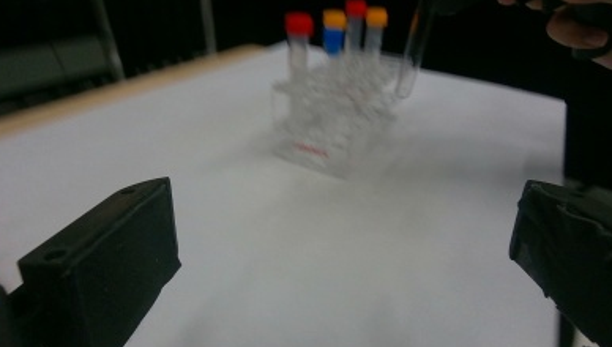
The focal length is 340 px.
The scene depth at the surface at (388, 114) is 437 mm.
Looking through the camera, the surface at (7, 166) is about 316 mm away.
Measured from the camera, the closer of the surface at (76, 24) and the surface at (406, 311) is the surface at (406, 311).
Looking through the camera, the surface at (152, 63) is about 2337 mm away.
The surface at (63, 98) is at a depth of 1934 mm.
